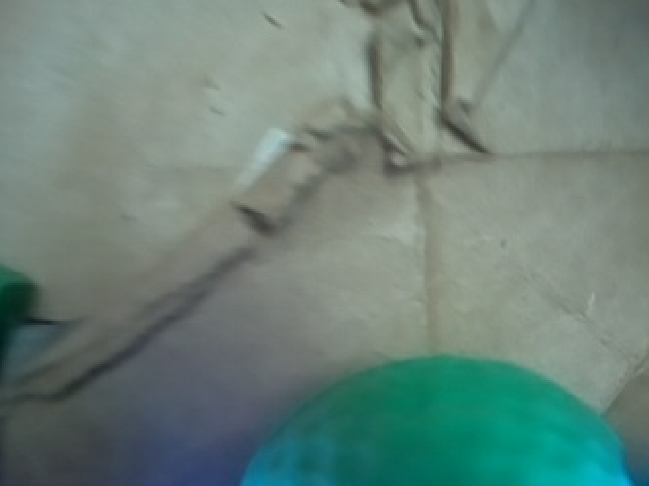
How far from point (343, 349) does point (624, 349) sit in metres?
0.036

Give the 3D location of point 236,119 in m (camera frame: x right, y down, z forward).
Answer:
(-0.010, -0.015, 0.078)

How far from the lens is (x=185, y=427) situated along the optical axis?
7.6 centimetres

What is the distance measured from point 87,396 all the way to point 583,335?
61 millimetres

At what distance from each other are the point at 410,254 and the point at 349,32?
0.028 m

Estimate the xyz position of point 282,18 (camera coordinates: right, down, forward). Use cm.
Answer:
(-0.5, -2.7, 7.9)

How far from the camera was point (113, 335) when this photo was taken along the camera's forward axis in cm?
7.6

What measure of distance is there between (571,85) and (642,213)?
1.8 centimetres

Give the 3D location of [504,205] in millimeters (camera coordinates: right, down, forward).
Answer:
(22, -5, 80)

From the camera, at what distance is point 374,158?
79mm

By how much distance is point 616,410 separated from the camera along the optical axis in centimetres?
8.0

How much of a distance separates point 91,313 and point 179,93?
0.028m

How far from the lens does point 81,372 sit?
0.248 ft

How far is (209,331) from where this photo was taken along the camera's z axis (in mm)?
77

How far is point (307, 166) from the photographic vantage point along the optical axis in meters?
0.079

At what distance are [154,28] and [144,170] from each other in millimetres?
17

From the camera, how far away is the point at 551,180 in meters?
0.081

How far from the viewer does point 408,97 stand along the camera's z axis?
0.263 ft
